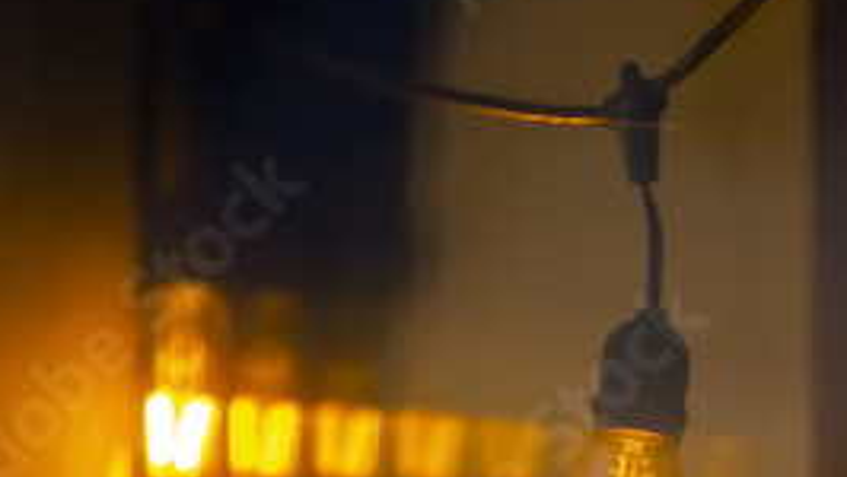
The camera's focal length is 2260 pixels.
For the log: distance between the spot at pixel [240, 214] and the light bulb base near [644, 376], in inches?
9.8 inches.
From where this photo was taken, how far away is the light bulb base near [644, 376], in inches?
30.7 inches.
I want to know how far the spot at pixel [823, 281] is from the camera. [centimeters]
81.3 centimeters.
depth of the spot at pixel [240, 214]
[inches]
37.4 inches.
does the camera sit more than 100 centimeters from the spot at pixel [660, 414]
No.
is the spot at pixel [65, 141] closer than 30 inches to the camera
No.
